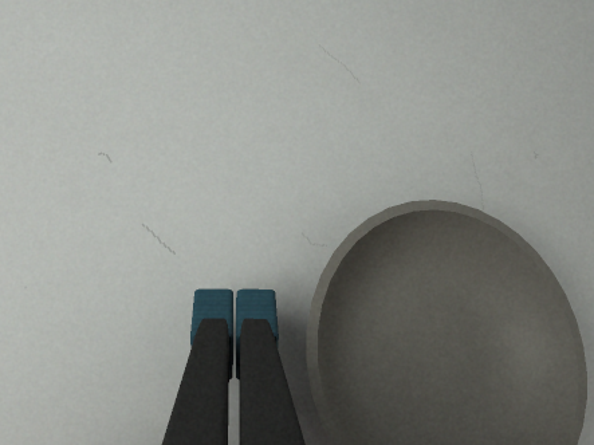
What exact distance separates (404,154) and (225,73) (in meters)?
0.066

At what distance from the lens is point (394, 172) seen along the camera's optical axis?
0.608 feet

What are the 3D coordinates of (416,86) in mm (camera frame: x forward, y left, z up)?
(197, -42, 49)

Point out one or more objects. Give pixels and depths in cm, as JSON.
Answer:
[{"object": "bowl", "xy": [447, 363], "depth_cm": 17.1}]

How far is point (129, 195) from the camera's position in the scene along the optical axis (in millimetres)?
153

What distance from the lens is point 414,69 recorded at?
199 mm

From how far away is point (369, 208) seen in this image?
7.04 inches

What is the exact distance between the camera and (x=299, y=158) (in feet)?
0.572

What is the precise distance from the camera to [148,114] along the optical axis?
0.161 m

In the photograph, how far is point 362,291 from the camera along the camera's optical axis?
0.544ft

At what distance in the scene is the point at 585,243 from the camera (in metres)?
0.205

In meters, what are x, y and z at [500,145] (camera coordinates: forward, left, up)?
(0.203, -0.073, 0.028)
